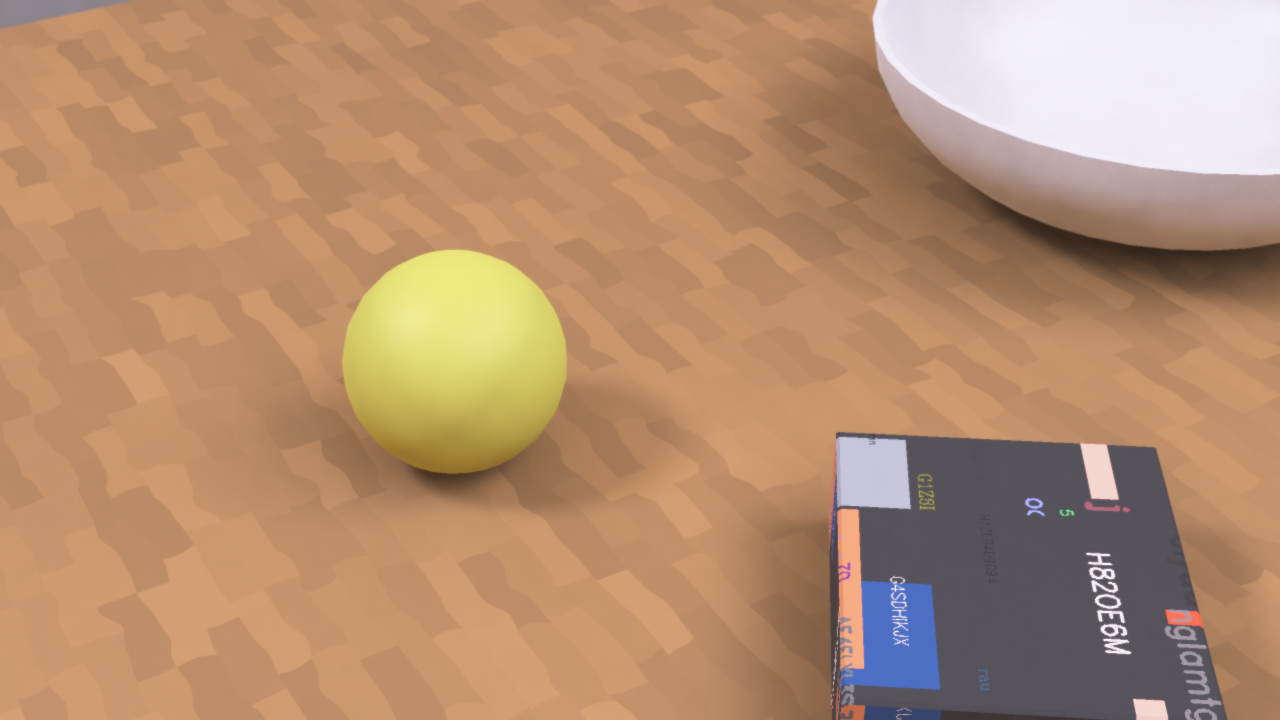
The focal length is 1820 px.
- distance camera to the spot at pixel (1023, 235): 0.57 m.
- more distant: the ball at pixel (454, 361) or the spot at pixel (1140, 126): The spot at pixel (1140, 126).
- sensor-to-spot at pixel (1062, 650) distance: 0.38 m.
- true distance the ball at pixel (454, 361) to the spot at pixel (561, 373): 0.03 m.
- the spot at pixel (561, 373) or the spot at pixel (904, 629) farther away: The spot at pixel (561, 373).
- sensor-to-spot at pixel (457, 471) distance: 0.46 m.
